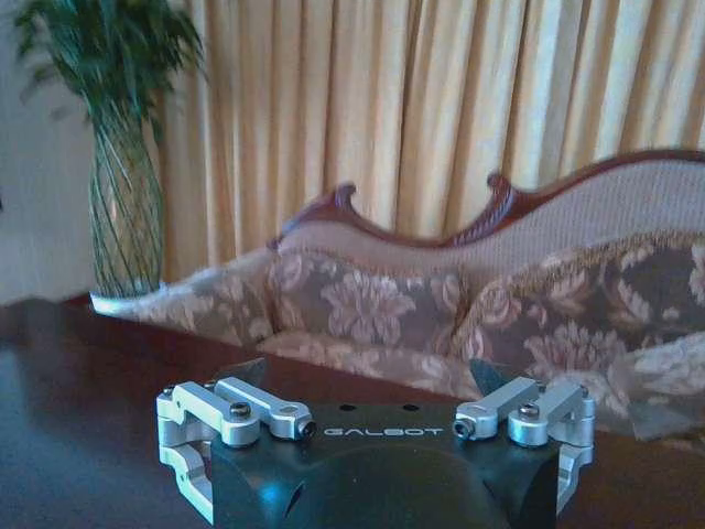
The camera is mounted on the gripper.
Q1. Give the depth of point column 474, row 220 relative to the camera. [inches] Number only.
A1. 61.2

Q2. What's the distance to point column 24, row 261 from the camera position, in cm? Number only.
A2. 233.7

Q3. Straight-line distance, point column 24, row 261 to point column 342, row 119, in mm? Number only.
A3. 1887

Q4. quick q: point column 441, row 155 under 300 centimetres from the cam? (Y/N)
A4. Y

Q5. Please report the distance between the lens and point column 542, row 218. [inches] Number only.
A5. 56.9

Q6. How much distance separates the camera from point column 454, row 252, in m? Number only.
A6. 1.569

